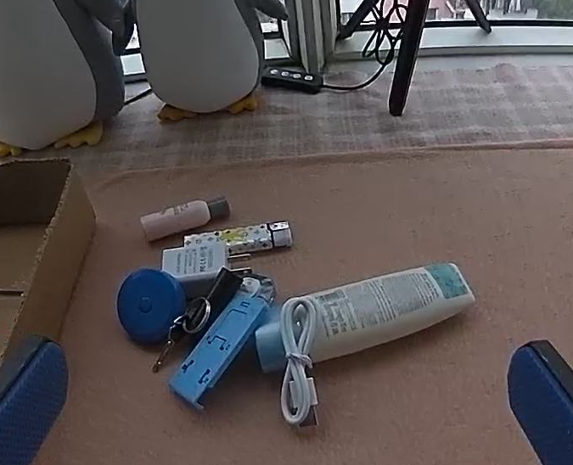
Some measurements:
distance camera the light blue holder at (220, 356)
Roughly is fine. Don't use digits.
thirty-one centimetres

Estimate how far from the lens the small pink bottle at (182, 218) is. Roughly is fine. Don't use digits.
forty-one centimetres

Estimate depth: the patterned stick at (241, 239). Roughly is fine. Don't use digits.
thirty-nine centimetres

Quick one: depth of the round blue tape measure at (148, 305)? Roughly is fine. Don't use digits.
thirty-four centimetres

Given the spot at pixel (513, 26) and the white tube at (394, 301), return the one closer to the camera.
the white tube at (394, 301)

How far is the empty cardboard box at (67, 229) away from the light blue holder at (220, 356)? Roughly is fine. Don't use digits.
sixteen centimetres

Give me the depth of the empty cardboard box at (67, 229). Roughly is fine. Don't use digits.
thirty-seven centimetres

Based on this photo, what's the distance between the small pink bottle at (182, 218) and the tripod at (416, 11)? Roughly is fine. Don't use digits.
twenty-nine centimetres

